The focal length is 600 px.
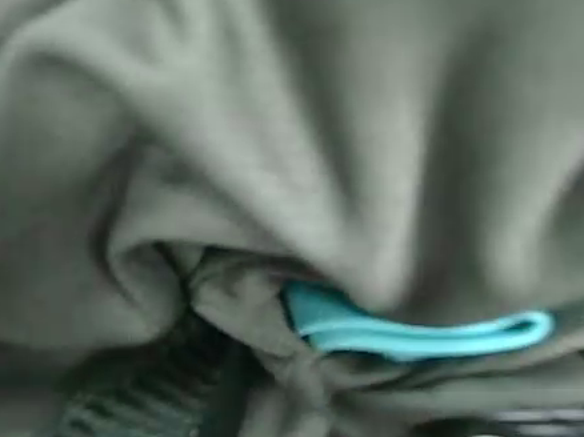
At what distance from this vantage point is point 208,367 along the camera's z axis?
0.329 feet

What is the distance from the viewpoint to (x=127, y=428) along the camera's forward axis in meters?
0.087

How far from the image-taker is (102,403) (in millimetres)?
90

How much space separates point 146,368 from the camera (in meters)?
0.098

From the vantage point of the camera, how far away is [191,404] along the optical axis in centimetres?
9.2

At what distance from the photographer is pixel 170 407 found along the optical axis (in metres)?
0.091

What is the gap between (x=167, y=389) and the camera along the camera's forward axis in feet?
0.310

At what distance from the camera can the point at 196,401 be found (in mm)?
93
